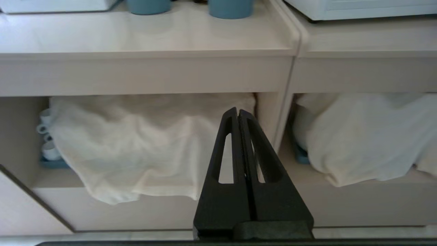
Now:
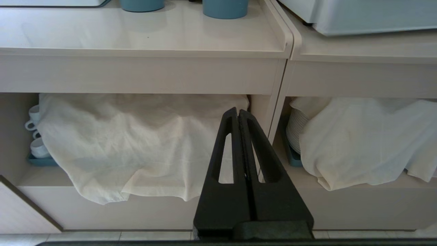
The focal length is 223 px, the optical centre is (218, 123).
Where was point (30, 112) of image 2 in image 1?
[41, 115]
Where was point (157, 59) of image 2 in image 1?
[167, 59]
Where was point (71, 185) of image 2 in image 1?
[82, 186]
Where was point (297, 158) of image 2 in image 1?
[305, 155]
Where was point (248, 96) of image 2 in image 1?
[254, 94]
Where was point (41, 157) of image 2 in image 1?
[53, 160]
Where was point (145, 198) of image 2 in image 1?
[155, 198]
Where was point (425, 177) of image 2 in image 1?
[434, 172]
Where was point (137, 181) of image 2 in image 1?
[147, 181]
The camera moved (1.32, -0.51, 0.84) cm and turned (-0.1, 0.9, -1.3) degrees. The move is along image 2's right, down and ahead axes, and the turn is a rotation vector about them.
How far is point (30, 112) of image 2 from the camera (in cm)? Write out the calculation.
Match in image 1: (41, 115)
Lens distortion: small
Without the rotation = (41, 115) rotated by (0.1, -0.9, 1.3) degrees = (35, 110)
Shift in x = 35 - 30 = 5 px, too small to triangulate
Depth ~ 77.3 cm
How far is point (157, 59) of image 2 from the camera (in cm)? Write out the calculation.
Match in image 1: (167, 59)
Lens distortion: small
Without the rotation = (167, 59) rotated by (0.1, -0.9, 1.3) degrees = (165, 57)
Shift in x = 165 - 157 = 8 px, too small to triangulate
Depth ~ 43.4 cm
